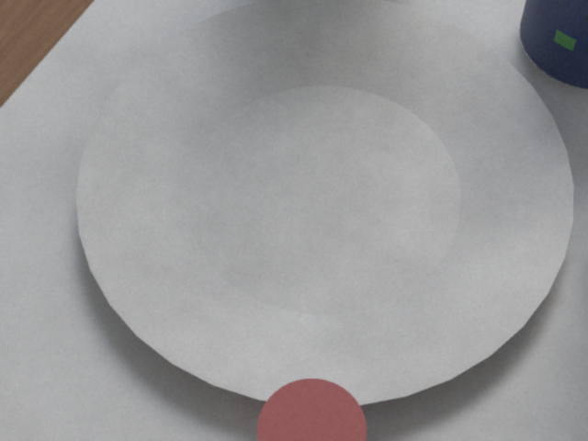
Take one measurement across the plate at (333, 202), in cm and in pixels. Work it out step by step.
Actual size ≈ 20.2 cm
Edge pixels: (76, 202), (572, 202)
Size in the image = 572 - 76 = 496 px
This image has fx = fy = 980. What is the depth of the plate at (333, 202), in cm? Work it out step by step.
Depth = focal length * actual size / size in the image = 980 * 20.2 / 496 = 39.9 cm
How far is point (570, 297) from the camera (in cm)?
39.3
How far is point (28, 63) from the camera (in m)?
1.492
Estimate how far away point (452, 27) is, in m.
0.447
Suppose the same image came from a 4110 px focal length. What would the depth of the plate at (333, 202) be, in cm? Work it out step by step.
Depth = focal length * actual size / size in the image = 4110 * 20.2 / 496 = 167.4 cm
